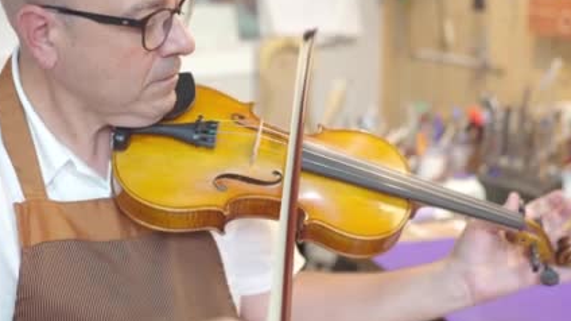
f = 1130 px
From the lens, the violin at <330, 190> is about 4 feet away.
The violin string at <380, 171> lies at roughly 4 feet from the camera.
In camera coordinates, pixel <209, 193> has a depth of 4 feet.
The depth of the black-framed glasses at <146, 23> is 4 feet.
